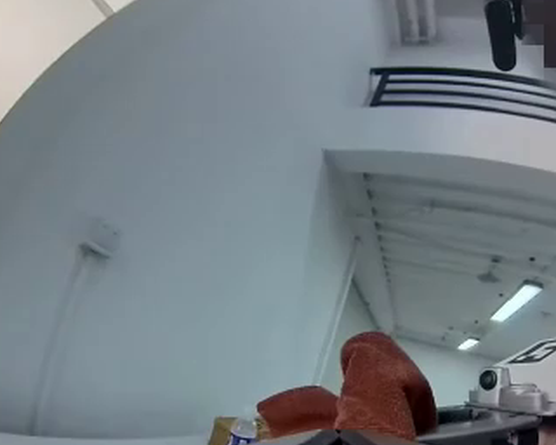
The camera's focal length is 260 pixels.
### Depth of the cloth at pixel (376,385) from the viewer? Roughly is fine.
0.1 metres

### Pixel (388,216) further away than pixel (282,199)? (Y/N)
Y

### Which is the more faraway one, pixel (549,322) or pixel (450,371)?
pixel (450,371)

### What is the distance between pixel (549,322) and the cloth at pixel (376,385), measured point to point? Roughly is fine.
4.2 metres

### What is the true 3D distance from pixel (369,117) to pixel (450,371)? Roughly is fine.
5.0 metres

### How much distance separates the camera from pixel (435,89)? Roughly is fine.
1.9 metres

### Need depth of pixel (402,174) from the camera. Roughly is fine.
1.6 metres

